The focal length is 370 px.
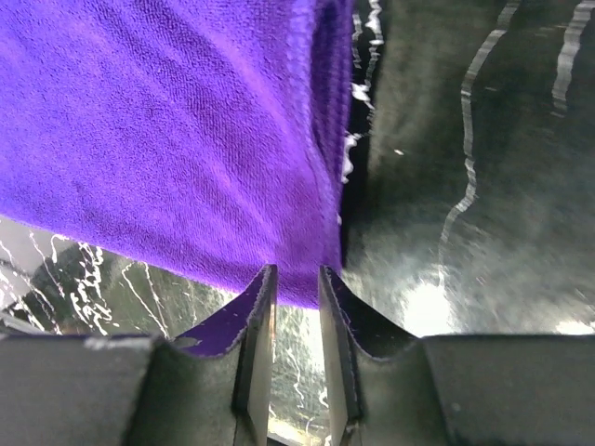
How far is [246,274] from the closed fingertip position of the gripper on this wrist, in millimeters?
31

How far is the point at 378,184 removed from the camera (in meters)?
0.136

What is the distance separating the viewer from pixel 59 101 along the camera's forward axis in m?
0.161

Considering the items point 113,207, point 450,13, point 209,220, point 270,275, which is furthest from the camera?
point 113,207

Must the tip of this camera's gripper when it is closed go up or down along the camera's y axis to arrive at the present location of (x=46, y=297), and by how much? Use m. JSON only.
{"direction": "down", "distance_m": 0.045}

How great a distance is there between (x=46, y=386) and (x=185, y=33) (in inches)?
4.50

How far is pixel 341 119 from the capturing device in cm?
12.5

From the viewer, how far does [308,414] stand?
0.245 m

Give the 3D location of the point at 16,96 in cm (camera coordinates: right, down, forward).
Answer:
(-13.3, -6.1, 16.8)

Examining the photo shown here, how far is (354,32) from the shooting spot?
0.369ft

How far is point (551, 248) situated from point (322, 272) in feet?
0.260

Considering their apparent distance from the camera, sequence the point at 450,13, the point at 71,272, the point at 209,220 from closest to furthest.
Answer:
the point at 450,13 → the point at 209,220 → the point at 71,272

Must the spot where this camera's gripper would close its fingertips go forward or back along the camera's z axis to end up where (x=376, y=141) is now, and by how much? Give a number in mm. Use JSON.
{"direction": "back", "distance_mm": 21}

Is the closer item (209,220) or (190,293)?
(209,220)

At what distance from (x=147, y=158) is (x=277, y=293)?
0.272 feet

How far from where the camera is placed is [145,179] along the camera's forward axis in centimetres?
16.4

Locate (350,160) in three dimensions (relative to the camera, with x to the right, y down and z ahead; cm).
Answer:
(1.8, -2.5, 13.6)

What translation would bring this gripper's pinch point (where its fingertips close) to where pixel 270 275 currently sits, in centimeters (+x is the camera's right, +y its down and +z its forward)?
(-1.0, -0.2, -1.7)

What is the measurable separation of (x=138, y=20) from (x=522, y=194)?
0.139 m

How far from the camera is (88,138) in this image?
0.543ft

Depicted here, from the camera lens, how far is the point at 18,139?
0.604ft

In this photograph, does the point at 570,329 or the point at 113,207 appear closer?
the point at 570,329

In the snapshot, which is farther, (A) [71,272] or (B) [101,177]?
(A) [71,272]

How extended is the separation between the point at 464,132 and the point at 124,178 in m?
0.145

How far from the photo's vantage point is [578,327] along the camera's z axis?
0.133 meters

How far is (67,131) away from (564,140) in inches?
7.78

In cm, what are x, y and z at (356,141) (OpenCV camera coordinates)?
(2.0, -3.1, 13.1)
